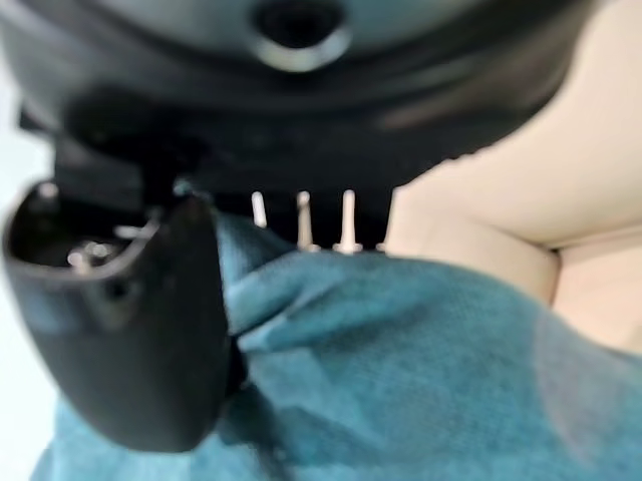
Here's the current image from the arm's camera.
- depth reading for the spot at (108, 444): 0.08 metres.
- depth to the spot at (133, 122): 0.05 metres.
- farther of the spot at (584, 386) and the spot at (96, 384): The spot at (584, 386).
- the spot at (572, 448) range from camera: 0.08 metres.
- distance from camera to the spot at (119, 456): 0.09 metres.
